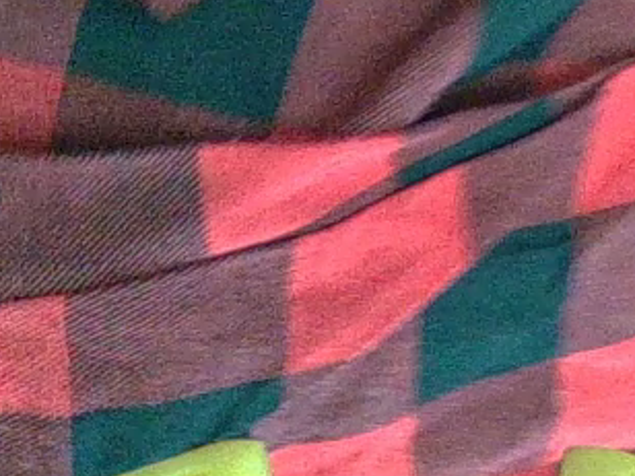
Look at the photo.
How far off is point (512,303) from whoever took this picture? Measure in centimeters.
18.9cm.
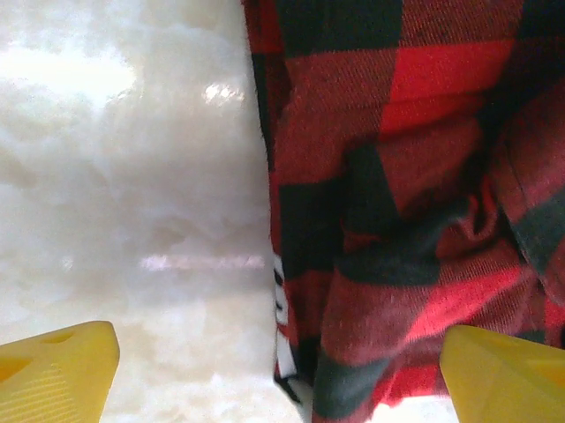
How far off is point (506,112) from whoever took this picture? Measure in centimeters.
10.9cm.
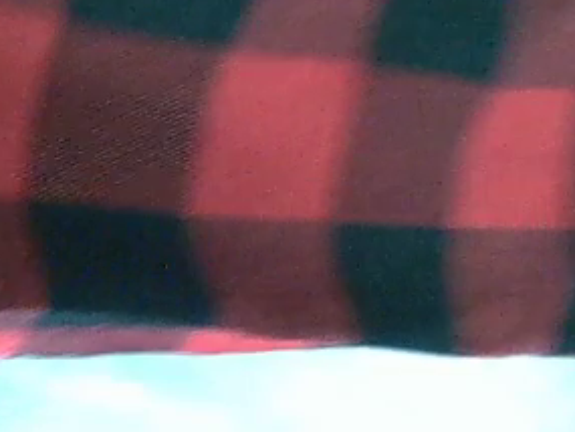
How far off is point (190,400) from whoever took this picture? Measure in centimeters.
21.2cm.
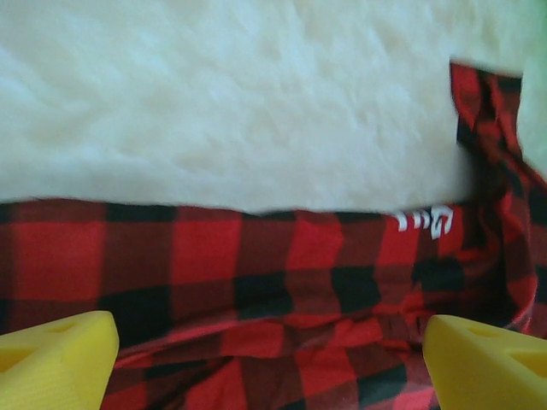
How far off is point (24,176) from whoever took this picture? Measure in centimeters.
18.5cm.
